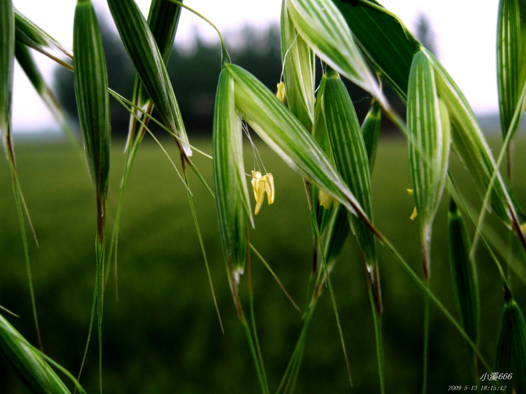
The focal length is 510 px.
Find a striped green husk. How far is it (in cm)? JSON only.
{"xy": [426, 146], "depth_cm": 4.6}
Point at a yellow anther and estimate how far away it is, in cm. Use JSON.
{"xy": [262, 188], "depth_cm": 5.8}
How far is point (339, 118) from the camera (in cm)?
5.1
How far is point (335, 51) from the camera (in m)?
0.04
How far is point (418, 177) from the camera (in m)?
0.04
